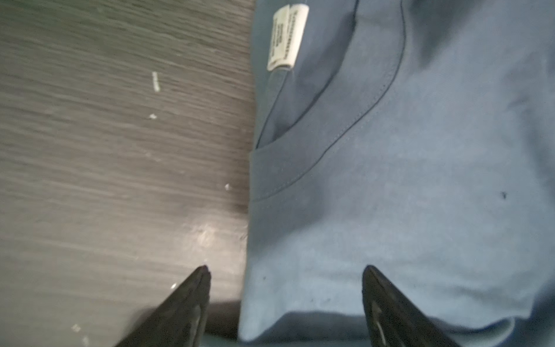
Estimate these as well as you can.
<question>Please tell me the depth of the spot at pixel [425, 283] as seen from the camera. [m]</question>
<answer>0.123 meters</answer>
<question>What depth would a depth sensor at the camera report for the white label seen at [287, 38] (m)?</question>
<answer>0.100 meters</answer>
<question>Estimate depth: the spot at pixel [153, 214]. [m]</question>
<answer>0.123 meters</answer>
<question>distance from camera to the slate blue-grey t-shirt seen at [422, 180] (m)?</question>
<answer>0.107 meters</answer>
